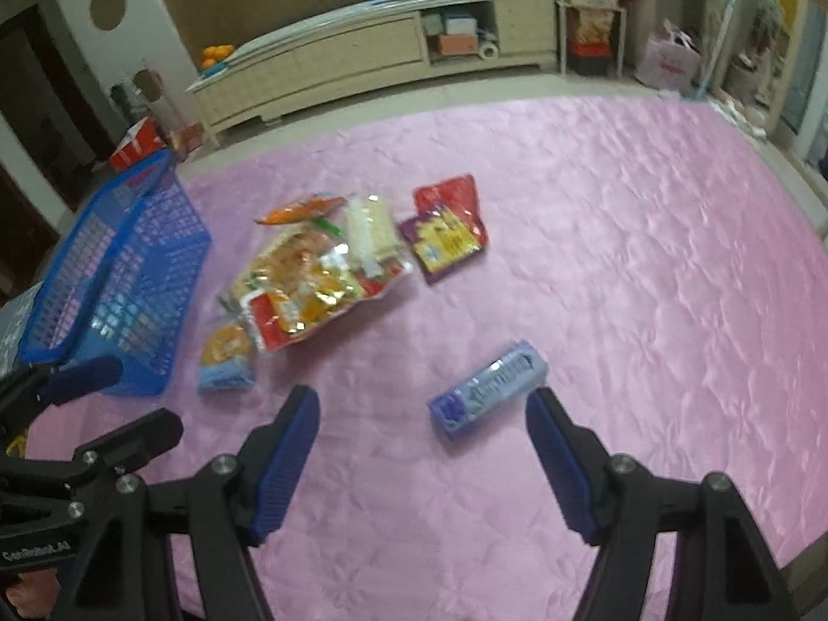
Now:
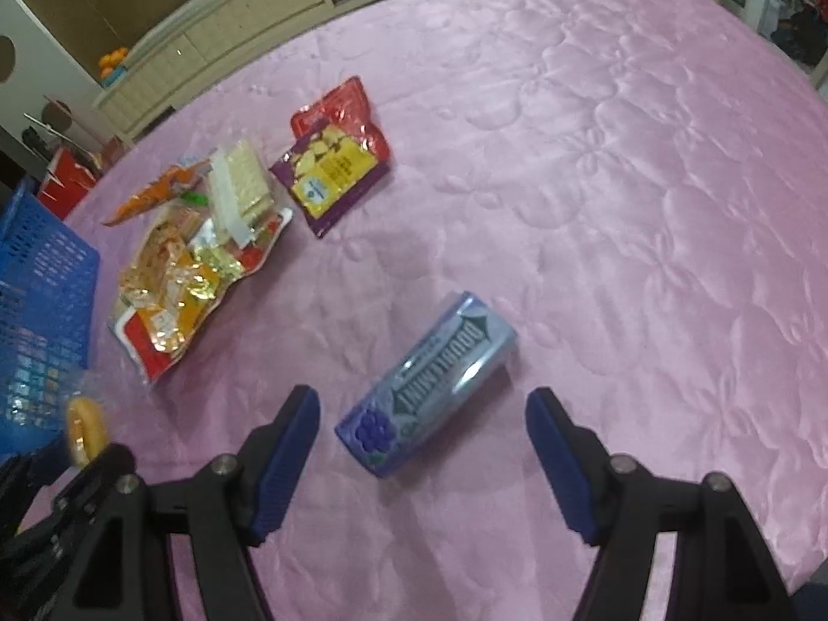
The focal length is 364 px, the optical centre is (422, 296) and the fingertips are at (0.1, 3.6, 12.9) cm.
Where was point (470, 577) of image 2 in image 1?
[489, 524]
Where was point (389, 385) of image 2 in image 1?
[466, 384]
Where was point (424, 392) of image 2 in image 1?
[489, 391]
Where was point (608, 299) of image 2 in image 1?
[605, 363]
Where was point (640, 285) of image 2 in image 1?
[627, 358]
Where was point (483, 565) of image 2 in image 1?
[500, 516]
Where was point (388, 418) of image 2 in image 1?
[464, 402]
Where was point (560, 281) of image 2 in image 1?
[578, 347]
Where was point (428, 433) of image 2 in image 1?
[485, 417]
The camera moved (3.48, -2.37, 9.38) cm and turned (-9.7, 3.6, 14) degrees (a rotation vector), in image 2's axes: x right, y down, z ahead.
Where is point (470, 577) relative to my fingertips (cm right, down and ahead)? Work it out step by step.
In image 1: (489, 524)
Lens distortion: too large to triangulate
Depth ≈ 11.4 cm
Right of the camera ≈ 1.9 cm
Down from the camera ≈ 11.4 cm
From the fingertips = (right, down, depth) - fingertips = (1.9, 11.4, 11.4) - (0.1, 3.6, 12.9) = (1.8, 7.8, -1.5) cm
Between the fingers? no
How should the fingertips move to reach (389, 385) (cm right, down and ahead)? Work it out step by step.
In image 1: (466, 384)
Lens distortion: small
Corrected for the turn = (466, 384) rotated by (9.7, -3.6, -14) degrees = (454, 311)
Parallax in y = 311 - 385 = -74 px
Pixels from centre = 311 - 296 = 15 px
Depth = (focal length · move down - pixels from centre · move ahead) / parallax = (364 · (-2.37) - 15 · 9.38) / (-74) = (-862.68 - 140.7) / (-74) = -1003.38 / (-74) = 13.6 cm
Right of the camera = (x - centre x) · depth / focal length = (389 - 422) · 13.6 / 364 = -1.2 cm
Down from the camera = (y - centre y) · depth / focal length = (385 - 296) · 13.6 / 364 = 3.3 cm
From the fingertips = (right, down, depth) - fingertips = (-1.2, 3.3, 13.6) - (0.1, 3.6, 12.9) = (-1.3, -0.3, 0.7) cm
Between the fingers? maybe
